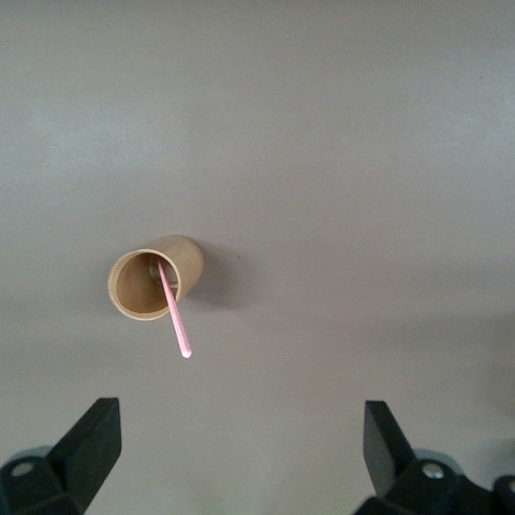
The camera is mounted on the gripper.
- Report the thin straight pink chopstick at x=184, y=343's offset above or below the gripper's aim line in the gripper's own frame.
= 5.3 cm down
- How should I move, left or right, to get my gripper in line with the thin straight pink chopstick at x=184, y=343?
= left
